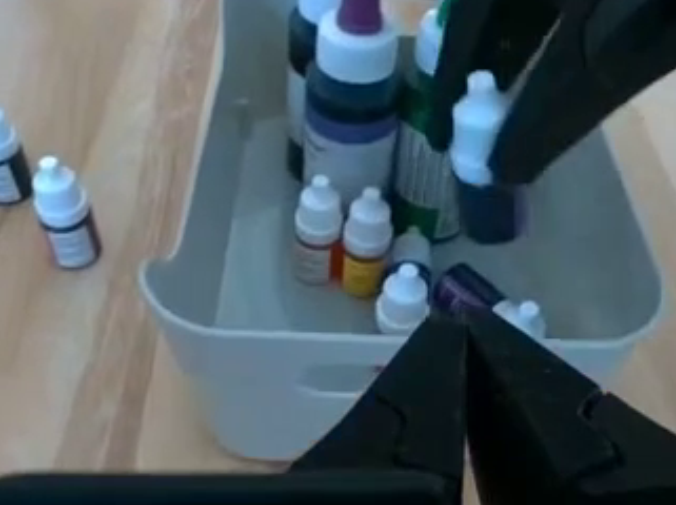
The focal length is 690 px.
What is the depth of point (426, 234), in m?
0.279
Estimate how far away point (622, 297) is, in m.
0.205
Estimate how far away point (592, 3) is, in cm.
14.4
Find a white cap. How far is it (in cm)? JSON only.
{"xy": [57, 190], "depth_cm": 24.1}
